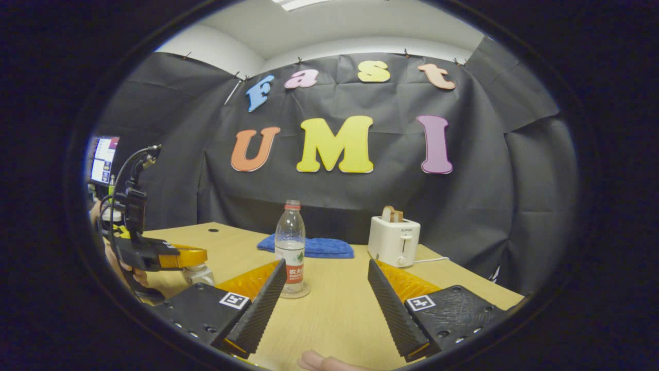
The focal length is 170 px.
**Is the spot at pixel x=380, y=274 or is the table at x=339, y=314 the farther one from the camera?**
the table at x=339, y=314

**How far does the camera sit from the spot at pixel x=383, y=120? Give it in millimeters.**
~695 mm

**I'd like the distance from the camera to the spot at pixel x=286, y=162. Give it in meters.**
~0.814 m

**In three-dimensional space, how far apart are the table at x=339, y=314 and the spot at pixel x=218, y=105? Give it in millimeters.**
~1672 mm

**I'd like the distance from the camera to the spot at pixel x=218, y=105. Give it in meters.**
~1.012 m

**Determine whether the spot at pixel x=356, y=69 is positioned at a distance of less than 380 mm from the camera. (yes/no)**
no

